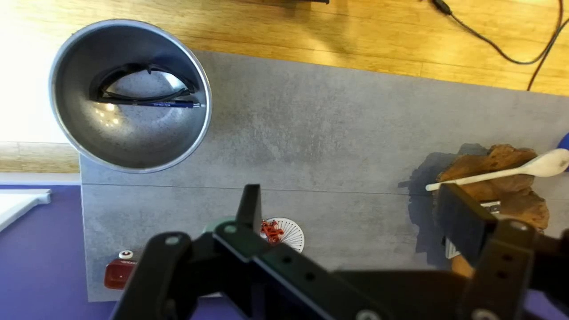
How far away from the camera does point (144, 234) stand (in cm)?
56.1

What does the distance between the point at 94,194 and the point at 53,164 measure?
0.895 metres

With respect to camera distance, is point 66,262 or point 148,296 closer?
point 148,296

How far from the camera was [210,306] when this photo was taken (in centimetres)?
63.0

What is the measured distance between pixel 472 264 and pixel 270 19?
1244 mm

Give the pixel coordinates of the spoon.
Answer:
(489, 177)

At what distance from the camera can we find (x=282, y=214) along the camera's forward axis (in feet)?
1.978

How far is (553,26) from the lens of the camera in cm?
140.6

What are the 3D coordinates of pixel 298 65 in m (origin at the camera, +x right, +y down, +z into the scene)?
(0.020, -0.157, 0.530)

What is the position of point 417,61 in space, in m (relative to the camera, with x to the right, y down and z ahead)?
(0.551, -0.419, 1.364)

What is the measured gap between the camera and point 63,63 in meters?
0.398

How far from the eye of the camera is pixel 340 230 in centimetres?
63.9

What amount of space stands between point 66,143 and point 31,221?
17.12 inches

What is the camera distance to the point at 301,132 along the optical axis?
56.5 centimetres

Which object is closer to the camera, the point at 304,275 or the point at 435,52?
the point at 304,275

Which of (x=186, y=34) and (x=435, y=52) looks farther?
(x=435, y=52)

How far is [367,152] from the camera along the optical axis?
0.601 meters

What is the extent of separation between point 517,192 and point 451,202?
2.224 ft
